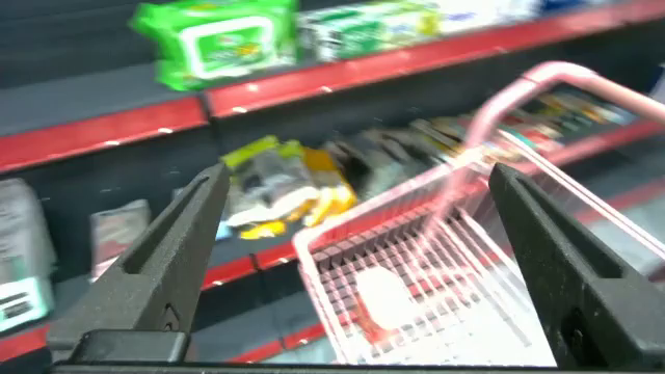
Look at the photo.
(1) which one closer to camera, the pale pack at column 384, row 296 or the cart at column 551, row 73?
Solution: The pale pack.
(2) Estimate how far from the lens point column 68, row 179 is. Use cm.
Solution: 79.3 cm.
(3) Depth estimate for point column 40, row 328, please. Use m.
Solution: 0.686 m.
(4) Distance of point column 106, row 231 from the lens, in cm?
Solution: 81.7 cm.
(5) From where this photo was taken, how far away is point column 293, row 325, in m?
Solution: 1.077 m.
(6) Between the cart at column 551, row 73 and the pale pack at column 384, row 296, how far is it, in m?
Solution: 0.491 m.
